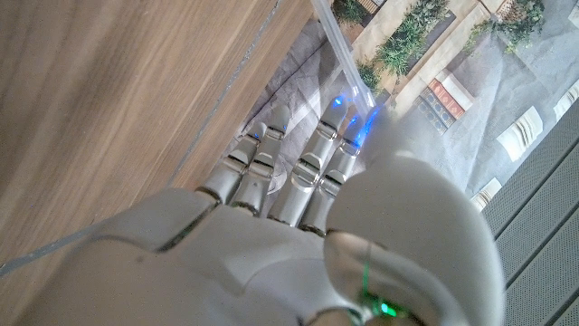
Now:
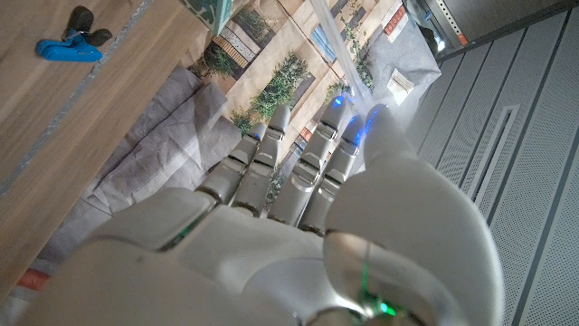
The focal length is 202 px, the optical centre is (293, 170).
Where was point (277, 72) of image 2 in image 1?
[408, 15]
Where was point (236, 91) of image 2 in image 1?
[363, 40]
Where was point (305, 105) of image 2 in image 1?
[438, 52]
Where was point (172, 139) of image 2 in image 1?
[299, 90]
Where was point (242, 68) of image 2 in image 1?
[371, 14]
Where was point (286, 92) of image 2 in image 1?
[416, 38]
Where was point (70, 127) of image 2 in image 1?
[250, 62]
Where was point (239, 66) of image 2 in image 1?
[367, 12]
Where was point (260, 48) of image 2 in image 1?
out of view
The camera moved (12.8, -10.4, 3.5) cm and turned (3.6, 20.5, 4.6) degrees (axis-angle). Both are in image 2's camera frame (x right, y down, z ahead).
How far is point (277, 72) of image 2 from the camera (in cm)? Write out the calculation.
Same point in image 1: (408, 15)
Lens distortion: small, but non-square pixels can throw off triangulation
Estimated depth ≈ 68.0 cm
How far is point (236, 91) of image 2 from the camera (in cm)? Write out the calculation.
Same point in image 1: (363, 40)
Lens distortion: small, but non-square pixels can throw off triangulation
Estimated depth ≈ 62.9 cm
